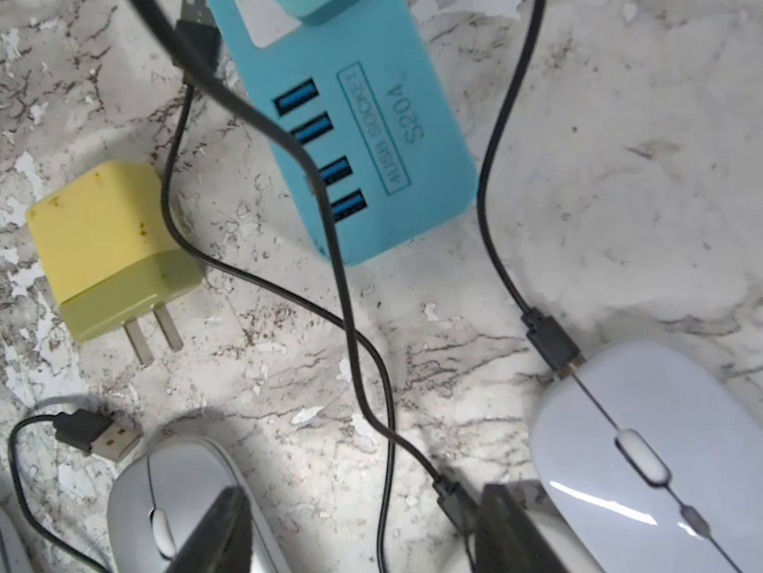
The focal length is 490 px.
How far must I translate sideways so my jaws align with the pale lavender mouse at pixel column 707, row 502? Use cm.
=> 10.1 centimeters to the right.
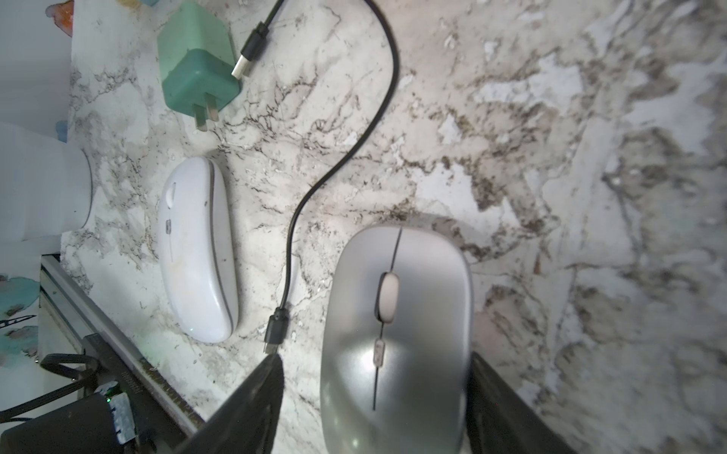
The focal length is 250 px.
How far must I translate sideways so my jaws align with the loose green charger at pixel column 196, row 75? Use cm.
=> 9.4 centimeters to the left.
